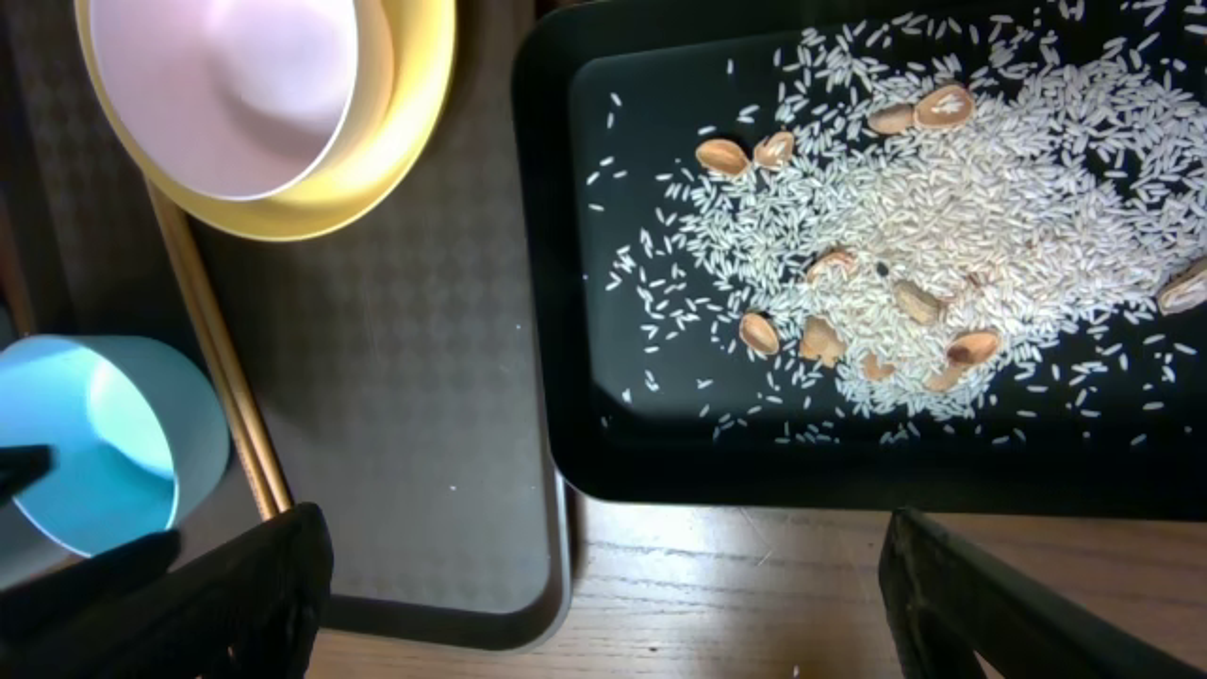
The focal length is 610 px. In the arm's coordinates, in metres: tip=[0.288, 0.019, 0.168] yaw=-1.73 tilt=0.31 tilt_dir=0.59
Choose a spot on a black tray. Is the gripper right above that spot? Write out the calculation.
Black tray: at (638, 48)
Spot straight below the gripper: (686, 335)
Offset right in the image ~ -0.023 m
Offset up in the image ~ 0.117 m
Image right, in the arm's axes = (cos(yaw), sin(yaw)) = (cos(-1.73), sin(-1.73)) = (-0.159, -0.987)
Image up, in the arm's axes = (-sin(yaw), cos(yaw)) = (0.987, -0.159)
Move = offset right * image right + offset up * image up = -0.023 * (-0.159, -0.987) + 0.117 * (0.987, -0.159) = (0.119, 0.004) m
New position = tip + move = (0.288, 0.019) + (0.119, 0.004) = (0.407, 0.023) m
Distance to move = sqrt(0.119**2 + 0.004**2) = 0.119 m
Lined up (within 0.02 m)? 0.119 >= 0.02, so no
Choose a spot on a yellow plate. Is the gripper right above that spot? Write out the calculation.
Yellow plate: at (321, 206)
Spot straight below the gripper: (686, 335)
Offset right in the image ~ -0.165 m
Offset up in the image ~ 0.055 m
Image right, in the arm's axes = (cos(yaw), sin(yaw)) = (cos(-1.73), sin(-1.73)) = (-0.159, -0.987)
Image up, in the arm's axes = (-sin(yaw), cos(yaw)) = (0.987, -0.159)
Move = offset right * image right + offset up * image up = -0.165 * (-0.159, -0.987) + 0.055 * (0.987, -0.159) = (0.081, 0.154) m
New position = tip + move = (0.288, 0.019) + (0.081, 0.154) = (0.369, 0.173) m
Distance to move = sqrt(0.081**2 + 0.154**2) = 0.174 m
Lined up (within 0.02 m)? 0.174 >= 0.02, so no
